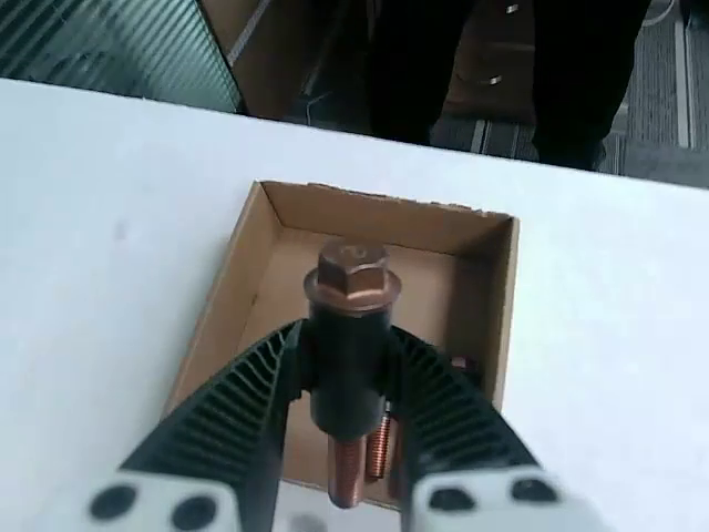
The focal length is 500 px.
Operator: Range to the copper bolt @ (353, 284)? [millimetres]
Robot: 113
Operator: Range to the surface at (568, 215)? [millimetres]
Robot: 320
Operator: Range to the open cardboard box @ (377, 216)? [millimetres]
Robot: 296
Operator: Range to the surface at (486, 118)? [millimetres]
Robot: 1163
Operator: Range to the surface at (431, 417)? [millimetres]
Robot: 98
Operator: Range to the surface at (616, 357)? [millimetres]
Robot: 275
